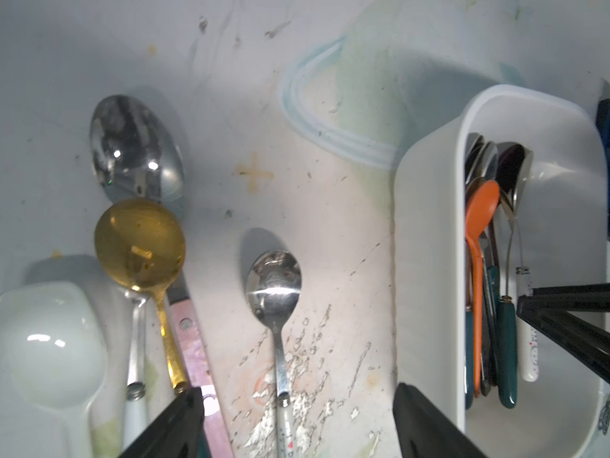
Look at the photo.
In the eye-in-hand camera, the up/down gap between the gripper's aim and the silver spoon near (274, 275) is 0.3 cm up.
Relative to where the gripper currently aims, the orange spoon near (485, 197) lies 14.5 cm to the right and 2.7 cm up.
Measured from the fingertips, the white ceramic spoon near (45, 321) is 12.1 cm away.
Depth-wise, along the approach, the orange spoon near (485, 197) lies in front of the fingers by 13.1 cm.
The gap between the jaw tips and the green handle near (506, 309) is about 22.2 cm.
